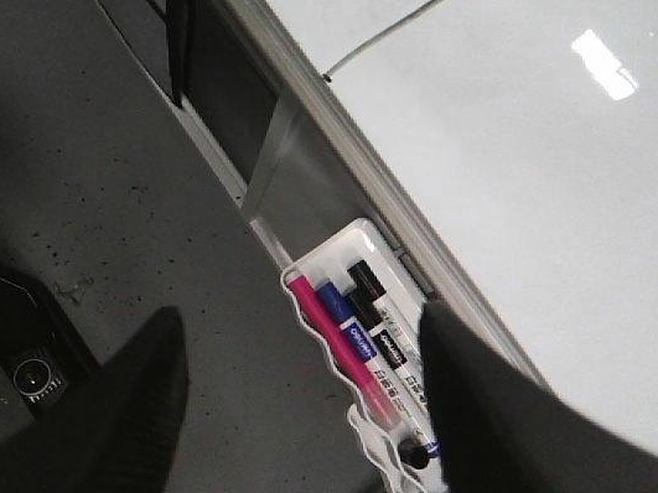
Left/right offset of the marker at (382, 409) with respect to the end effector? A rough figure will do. Right 6 cm.
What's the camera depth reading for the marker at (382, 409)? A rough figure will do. 44 cm.
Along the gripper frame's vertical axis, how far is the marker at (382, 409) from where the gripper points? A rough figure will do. Down 24 cm.
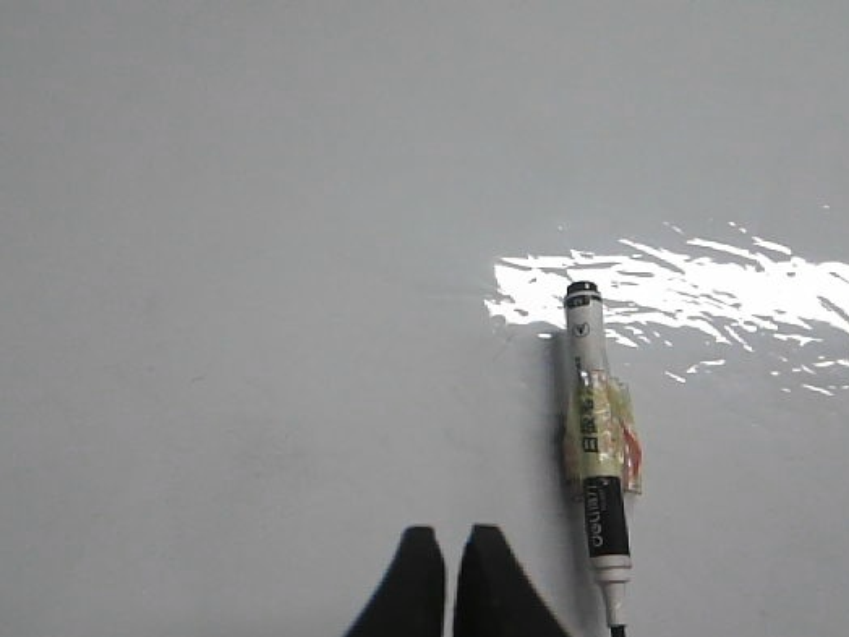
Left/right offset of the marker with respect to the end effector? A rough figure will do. Right 6 cm.
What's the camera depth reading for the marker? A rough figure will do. 29 cm.
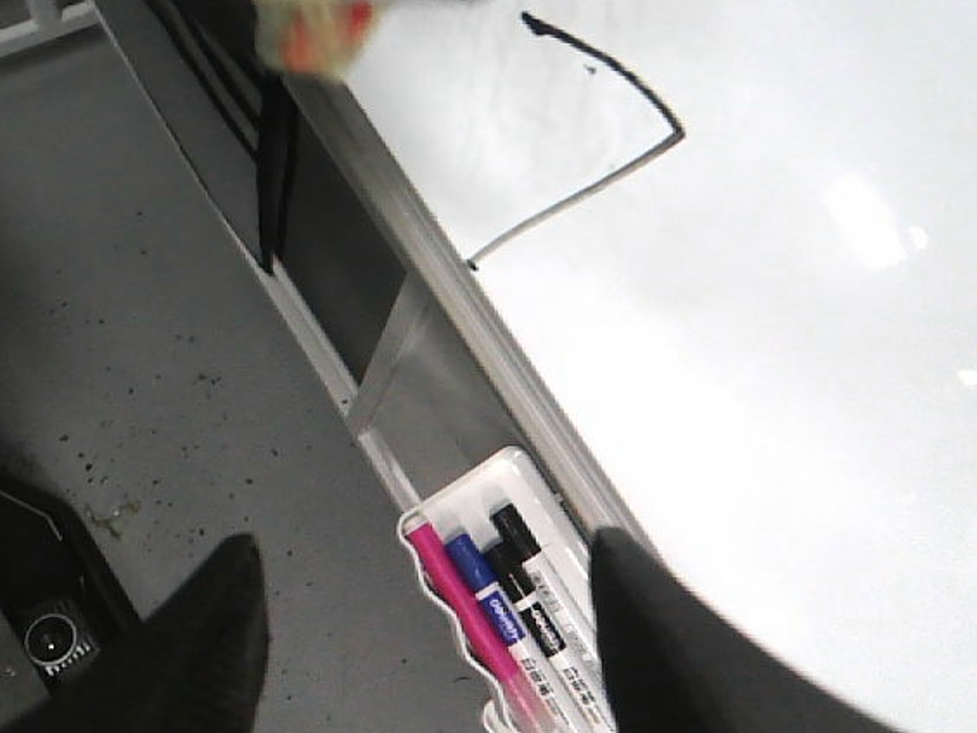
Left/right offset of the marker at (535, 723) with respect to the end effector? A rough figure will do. Right 6 cm.
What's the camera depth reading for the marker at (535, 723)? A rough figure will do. 45 cm.
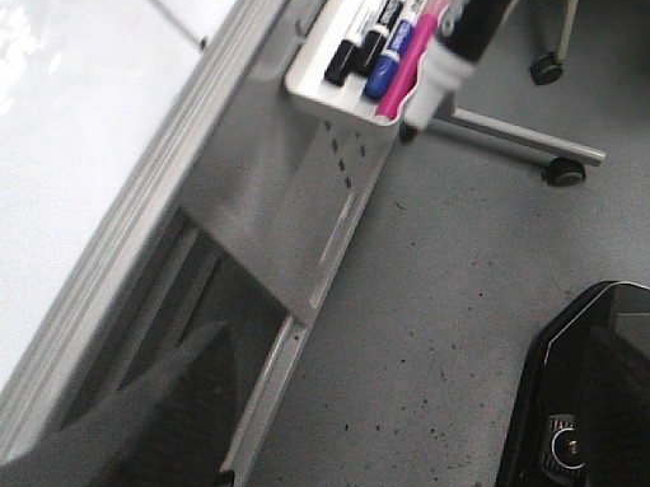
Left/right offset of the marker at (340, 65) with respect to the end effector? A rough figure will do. Left 4 cm.
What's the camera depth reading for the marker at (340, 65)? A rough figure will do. 45 cm.
